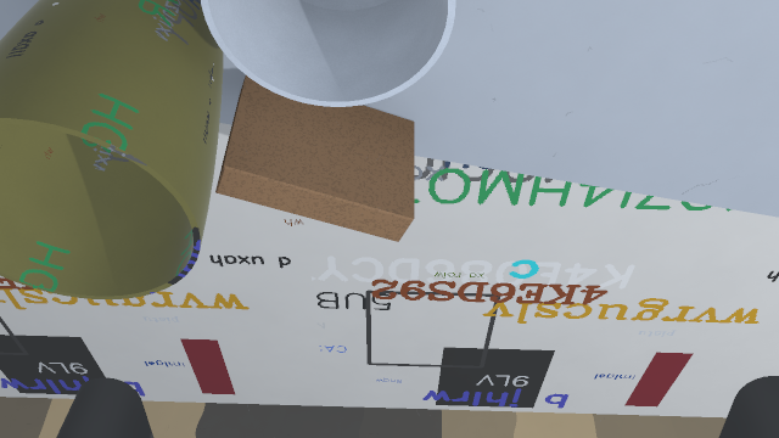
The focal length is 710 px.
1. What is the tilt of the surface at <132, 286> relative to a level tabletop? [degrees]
88°
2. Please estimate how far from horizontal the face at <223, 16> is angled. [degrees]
88°
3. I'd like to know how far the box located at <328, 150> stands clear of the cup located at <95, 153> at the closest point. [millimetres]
8 mm
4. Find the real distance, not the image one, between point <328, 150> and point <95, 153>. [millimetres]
105 mm
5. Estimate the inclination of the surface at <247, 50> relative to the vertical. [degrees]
2°
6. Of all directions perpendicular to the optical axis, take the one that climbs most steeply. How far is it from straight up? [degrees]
40°
